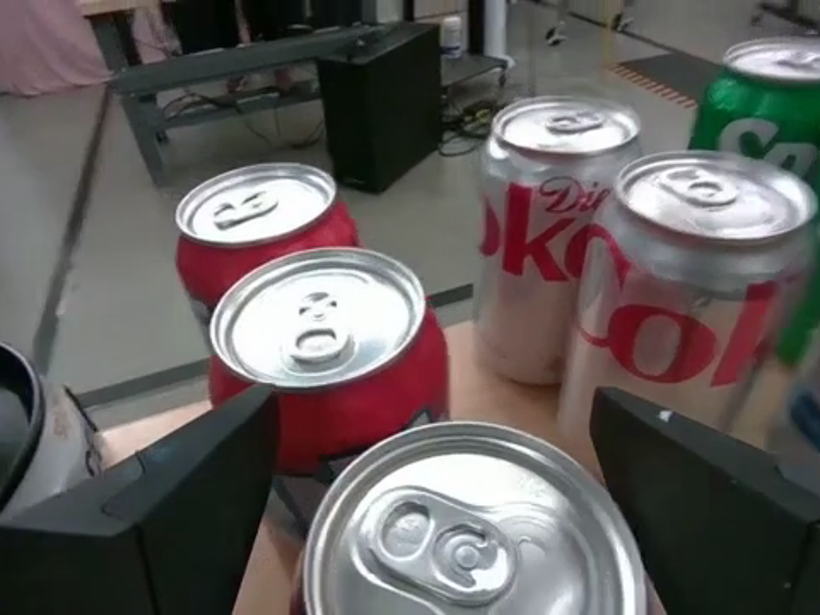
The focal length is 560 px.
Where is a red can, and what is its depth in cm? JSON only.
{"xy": [470, 523], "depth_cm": 9.3}
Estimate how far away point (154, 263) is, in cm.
211.3
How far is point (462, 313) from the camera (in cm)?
176.8
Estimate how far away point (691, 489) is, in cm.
7.7
